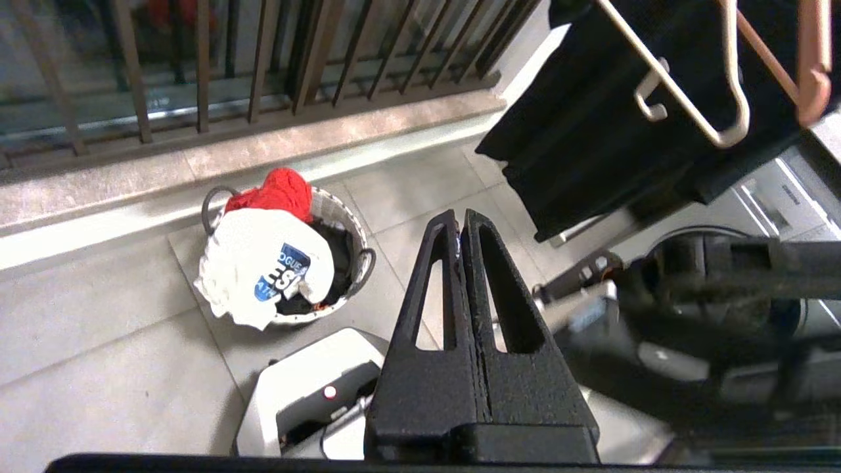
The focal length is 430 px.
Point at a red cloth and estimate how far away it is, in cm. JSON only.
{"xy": [284, 194], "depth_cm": 106.3}
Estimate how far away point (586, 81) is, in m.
0.883
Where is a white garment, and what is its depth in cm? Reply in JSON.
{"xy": [267, 260], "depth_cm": 91.2}
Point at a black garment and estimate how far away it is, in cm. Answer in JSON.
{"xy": [588, 155], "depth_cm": 93.0}
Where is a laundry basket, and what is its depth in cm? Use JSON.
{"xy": [328, 209], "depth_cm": 118.3}
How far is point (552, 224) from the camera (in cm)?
112.7
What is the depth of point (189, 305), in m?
1.229
